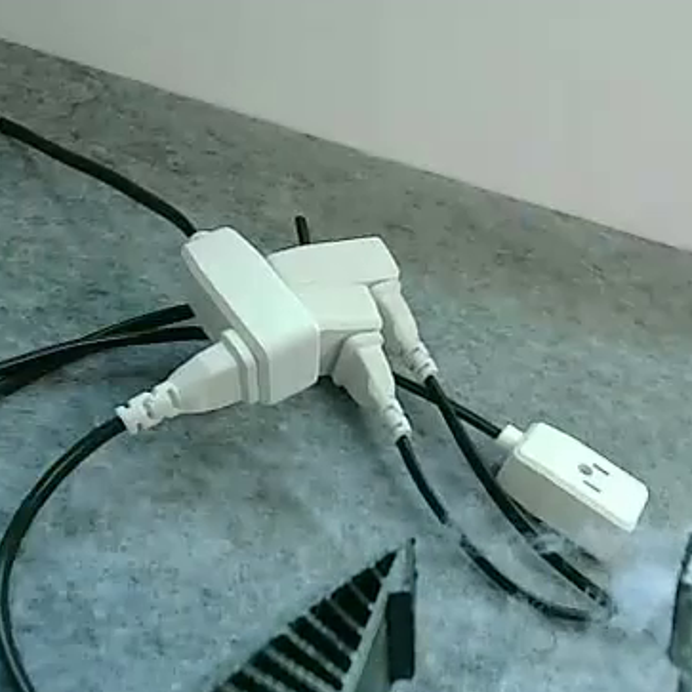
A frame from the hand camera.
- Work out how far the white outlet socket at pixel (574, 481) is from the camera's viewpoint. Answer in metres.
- 0.287 m.
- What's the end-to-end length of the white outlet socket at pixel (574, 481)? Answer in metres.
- 0.055 m.
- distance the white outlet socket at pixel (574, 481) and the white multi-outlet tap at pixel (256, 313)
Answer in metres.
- 0.116 m.
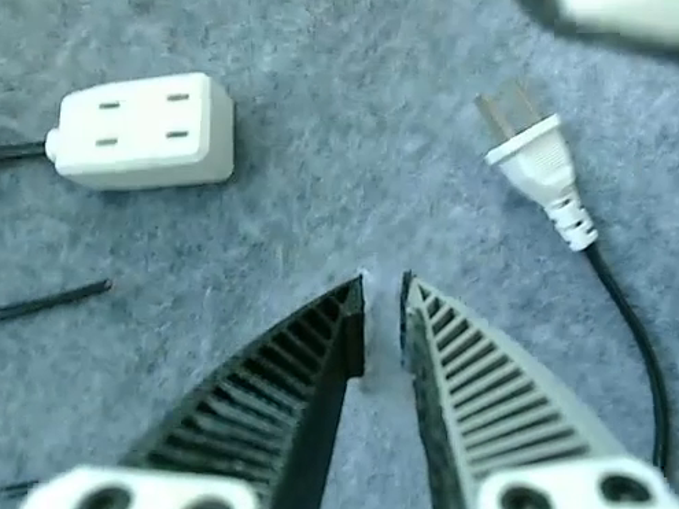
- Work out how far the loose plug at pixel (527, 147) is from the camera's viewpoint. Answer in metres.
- 0.174 m.
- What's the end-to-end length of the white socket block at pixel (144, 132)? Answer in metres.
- 0.056 m.
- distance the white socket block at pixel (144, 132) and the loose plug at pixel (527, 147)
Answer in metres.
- 0.110 m.
